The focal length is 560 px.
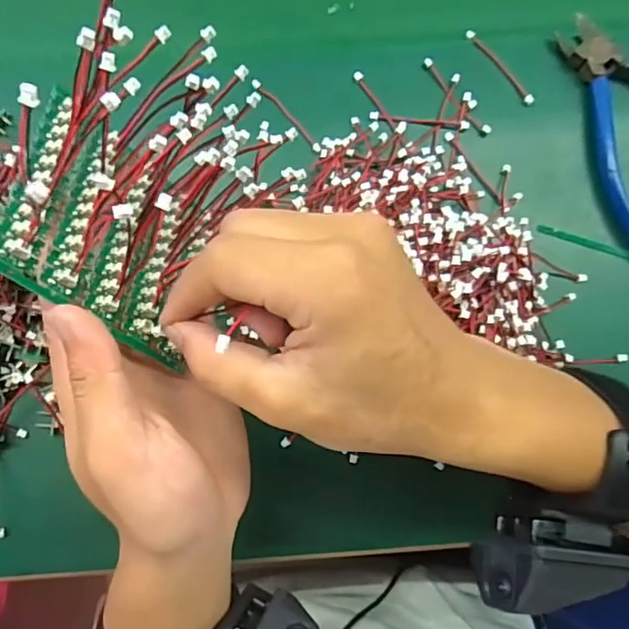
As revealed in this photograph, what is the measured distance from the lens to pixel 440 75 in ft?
1.17

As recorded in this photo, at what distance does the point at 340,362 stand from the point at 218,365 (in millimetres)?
46

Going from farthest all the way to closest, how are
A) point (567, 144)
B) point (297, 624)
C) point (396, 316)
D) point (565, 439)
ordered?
point (567, 144), point (297, 624), point (565, 439), point (396, 316)

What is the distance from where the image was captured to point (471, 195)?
341 mm

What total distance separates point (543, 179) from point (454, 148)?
0.06 metres

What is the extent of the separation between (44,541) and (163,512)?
0.17 m

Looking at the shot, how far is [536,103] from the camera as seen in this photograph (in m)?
0.36

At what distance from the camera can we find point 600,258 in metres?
0.35

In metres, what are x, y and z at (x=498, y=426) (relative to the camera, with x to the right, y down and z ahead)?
(0.063, 0.041, 0.196)

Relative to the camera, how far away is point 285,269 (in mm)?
168

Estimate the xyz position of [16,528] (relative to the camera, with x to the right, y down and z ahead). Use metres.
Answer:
(-0.170, 0.123, 0.293)

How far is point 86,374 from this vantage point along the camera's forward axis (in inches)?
7.13

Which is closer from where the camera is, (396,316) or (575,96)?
(396,316)

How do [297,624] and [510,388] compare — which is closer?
[510,388]

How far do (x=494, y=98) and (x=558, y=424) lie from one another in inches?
8.84

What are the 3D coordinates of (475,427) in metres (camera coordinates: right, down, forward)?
(0.055, 0.041, 0.193)

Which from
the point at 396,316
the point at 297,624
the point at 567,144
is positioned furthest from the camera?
the point at 567,144

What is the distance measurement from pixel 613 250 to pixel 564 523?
0.19 metres

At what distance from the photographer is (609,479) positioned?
0.20 metres

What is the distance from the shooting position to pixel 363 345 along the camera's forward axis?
169mm

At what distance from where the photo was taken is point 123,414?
0.18 metres

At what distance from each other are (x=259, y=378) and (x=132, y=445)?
4.9cm
